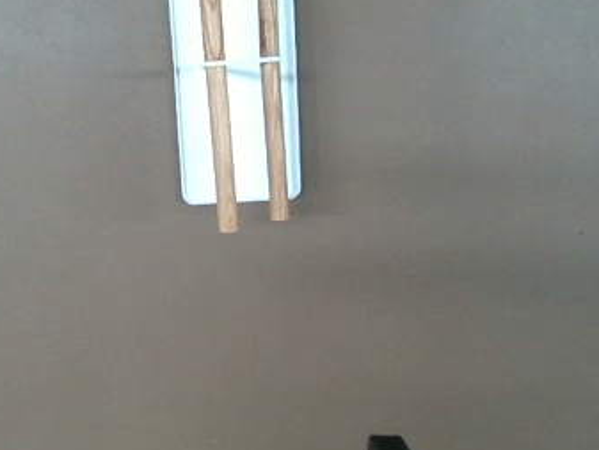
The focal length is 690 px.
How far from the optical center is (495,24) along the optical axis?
615 millimetres

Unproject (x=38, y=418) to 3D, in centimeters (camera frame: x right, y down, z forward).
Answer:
(-25.5, 18.9, 64.6)

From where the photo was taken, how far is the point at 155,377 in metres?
0.65

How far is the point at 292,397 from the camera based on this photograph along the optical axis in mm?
668

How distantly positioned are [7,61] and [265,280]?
30.4 centimetres

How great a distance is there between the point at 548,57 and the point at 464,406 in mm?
330

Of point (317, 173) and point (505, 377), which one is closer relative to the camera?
point (317, 173)

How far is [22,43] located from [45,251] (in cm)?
18.8

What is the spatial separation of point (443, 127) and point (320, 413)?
0.957 ft

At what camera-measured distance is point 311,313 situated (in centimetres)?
65.3

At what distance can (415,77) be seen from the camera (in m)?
0.62

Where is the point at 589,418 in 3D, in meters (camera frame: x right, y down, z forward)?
(0.274, 0.186, 0.702)

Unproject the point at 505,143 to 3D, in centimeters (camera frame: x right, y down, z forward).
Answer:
(18.0, -7.3, 63.8)

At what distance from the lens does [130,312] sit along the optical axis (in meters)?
0.63

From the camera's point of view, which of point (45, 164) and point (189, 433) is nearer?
point (45, 164)

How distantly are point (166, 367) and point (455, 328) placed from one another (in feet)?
0.90

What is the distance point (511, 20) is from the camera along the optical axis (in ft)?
2.02

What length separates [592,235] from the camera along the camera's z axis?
66.3 centimetres

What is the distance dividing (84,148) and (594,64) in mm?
453

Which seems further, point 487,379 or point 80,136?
point 487,379

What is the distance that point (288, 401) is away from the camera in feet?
2.19
